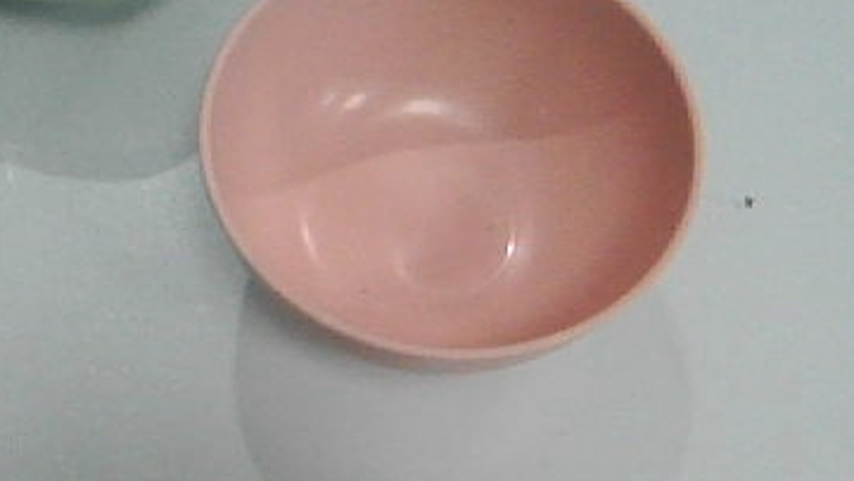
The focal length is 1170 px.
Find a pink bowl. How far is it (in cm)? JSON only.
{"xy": [451, 131], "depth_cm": 36.8}
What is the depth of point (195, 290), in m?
0.363
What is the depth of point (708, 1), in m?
0.404
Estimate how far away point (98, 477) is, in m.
0.341
